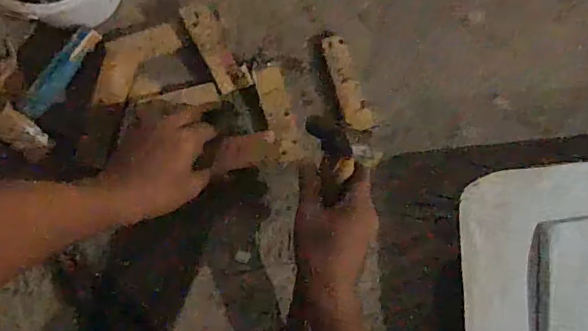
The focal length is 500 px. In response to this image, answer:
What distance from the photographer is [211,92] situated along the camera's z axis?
0.55m

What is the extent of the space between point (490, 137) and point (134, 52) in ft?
1.36

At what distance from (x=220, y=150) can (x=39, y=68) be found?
0.637ft

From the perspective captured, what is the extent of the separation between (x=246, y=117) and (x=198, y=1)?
137 mm

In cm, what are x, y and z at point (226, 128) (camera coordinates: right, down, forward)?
(-7.5, -4.1, 55.2)

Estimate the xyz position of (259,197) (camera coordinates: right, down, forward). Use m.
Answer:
(-0.037, 0.034, 0.530)

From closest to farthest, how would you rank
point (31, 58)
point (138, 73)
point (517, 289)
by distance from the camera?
1. point (31, 58)
2. point (138, 73)
3. point (517, 289)

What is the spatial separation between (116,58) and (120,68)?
0.01m

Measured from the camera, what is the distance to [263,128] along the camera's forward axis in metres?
0.56

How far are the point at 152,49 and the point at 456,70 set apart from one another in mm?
355

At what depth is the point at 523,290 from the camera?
1.936 ft

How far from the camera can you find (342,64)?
58.2 centimetres

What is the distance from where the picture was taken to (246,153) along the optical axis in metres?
0.55

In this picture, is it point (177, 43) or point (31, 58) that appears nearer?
point (31, 58)

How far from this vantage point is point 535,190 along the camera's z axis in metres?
0.58

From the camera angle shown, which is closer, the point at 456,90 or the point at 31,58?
the point at 31,58

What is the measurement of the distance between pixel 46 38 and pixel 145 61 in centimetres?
9.7

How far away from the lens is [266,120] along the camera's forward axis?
0.56 metres

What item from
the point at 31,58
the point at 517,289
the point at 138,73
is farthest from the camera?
the point at 517,289

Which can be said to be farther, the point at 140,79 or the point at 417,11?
the point at 417,11

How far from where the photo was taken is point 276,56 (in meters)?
0.57

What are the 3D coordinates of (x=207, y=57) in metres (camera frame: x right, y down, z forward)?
(-0.096, -0.119, 0.548)

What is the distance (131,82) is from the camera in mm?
532
